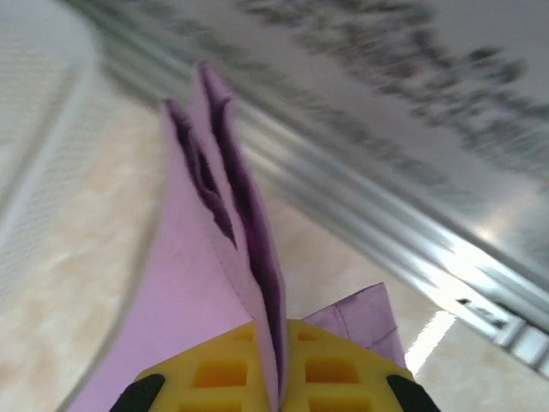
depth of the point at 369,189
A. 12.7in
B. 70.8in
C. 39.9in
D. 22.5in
A. 12.7in
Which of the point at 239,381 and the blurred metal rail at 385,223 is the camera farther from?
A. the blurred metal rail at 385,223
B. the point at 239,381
A. the blurred metal rail at 385,223
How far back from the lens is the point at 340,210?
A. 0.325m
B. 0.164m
A. 0.325m
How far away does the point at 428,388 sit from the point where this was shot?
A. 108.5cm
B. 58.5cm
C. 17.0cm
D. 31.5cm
D. 31.5cm
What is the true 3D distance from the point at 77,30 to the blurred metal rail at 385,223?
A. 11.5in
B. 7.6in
A. 11.5in
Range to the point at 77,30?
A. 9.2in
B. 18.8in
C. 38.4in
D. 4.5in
A. 9.2in
